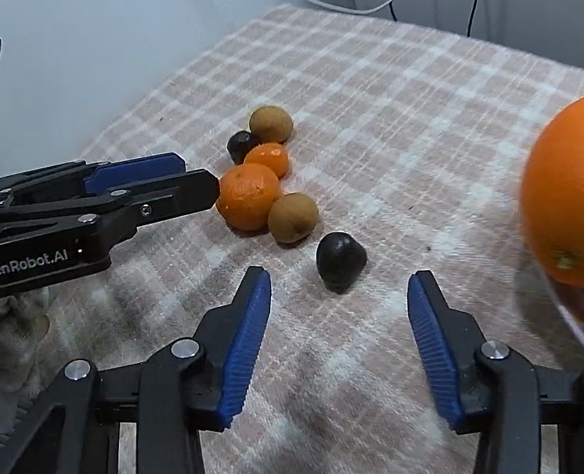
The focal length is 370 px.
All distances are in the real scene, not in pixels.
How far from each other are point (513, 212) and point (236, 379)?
0.16 m

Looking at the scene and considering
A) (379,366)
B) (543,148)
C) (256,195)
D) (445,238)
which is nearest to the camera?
(543,148)

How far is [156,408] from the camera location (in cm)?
6.4

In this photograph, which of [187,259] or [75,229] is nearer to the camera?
[75,229]

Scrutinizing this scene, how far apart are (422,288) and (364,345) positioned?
61mm

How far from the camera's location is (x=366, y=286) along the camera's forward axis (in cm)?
17.5

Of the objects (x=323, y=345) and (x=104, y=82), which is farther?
(x=104, y=82)

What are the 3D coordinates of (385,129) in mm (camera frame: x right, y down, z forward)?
(60, -69, 229)

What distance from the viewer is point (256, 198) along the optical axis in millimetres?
200

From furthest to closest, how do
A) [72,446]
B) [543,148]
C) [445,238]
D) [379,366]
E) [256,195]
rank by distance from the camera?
[256,195] → [445,238] → [379,366] → [543,148] → [72,446]

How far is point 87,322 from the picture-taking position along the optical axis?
0.21 metres

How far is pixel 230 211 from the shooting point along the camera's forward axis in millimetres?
203

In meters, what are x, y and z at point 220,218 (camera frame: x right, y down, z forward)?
(-0.045, -0.011, 0.229)

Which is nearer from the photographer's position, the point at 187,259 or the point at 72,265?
the point at 72,265

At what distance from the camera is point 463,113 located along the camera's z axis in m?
0.22

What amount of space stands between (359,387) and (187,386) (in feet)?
0.31

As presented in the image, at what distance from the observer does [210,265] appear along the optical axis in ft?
0.69

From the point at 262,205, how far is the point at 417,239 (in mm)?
84

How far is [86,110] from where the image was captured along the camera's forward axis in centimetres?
34.8

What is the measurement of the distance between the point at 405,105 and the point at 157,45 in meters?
0.29

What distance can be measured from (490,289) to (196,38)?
1.346ft

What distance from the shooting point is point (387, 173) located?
0.21 meters

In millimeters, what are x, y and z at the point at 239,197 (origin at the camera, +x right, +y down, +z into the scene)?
(-28, -21, 199)
